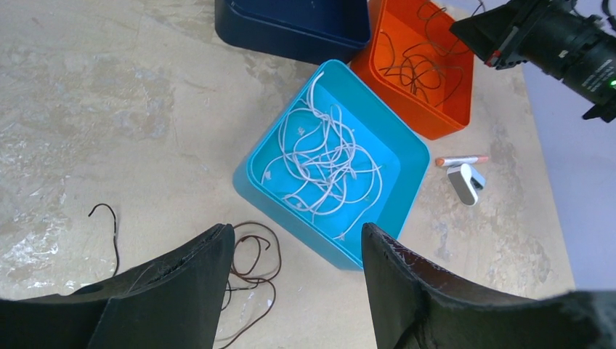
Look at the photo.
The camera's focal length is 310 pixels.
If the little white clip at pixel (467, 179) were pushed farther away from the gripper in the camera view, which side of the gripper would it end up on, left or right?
right
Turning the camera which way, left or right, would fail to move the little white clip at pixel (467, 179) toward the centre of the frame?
left
